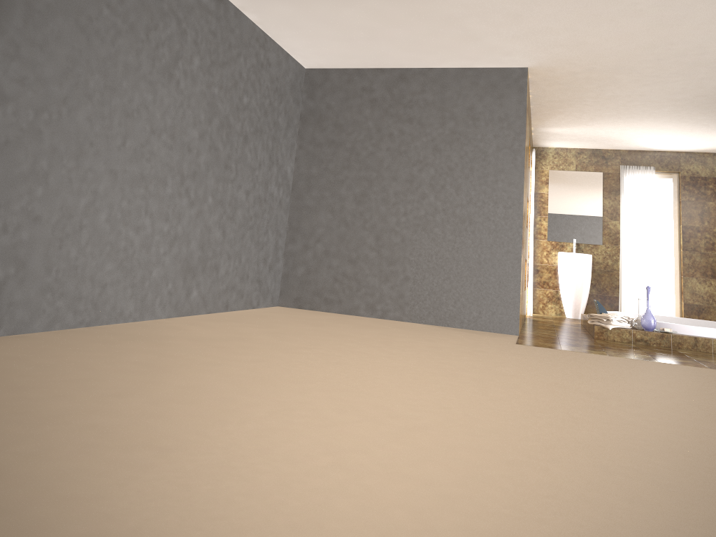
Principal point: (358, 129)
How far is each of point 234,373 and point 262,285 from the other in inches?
124

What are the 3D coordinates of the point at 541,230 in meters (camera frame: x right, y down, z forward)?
(2.77, 1.52, 9.12)

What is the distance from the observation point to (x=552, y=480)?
1.60m

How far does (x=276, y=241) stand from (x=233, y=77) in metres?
1.80

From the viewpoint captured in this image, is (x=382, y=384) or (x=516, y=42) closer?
(x=382, y=384)

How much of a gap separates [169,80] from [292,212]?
2434mm

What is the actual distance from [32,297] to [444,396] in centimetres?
214

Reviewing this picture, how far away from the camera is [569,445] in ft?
6.40

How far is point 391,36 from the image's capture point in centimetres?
542

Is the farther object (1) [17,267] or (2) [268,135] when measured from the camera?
(2) [268,135]

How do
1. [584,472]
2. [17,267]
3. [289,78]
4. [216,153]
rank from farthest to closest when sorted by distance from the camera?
[289,78]
[216,153]
[17,267]
[584,472]

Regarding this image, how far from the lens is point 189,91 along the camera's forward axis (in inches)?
175

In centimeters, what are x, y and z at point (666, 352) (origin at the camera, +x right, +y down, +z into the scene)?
(259, 188, 508)

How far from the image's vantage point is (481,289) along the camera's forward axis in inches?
218

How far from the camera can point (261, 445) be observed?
5.47 feet

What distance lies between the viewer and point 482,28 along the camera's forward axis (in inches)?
199

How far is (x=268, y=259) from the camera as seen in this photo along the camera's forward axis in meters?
5.80

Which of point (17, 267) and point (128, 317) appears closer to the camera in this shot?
point (17, 267)

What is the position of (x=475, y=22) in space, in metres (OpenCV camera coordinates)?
(0.96, -0.87, 4.94)

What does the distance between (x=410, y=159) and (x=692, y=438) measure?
394cm

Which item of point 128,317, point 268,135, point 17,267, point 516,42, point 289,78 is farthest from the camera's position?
point 289,78

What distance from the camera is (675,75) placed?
5.73m

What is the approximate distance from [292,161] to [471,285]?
2180mm
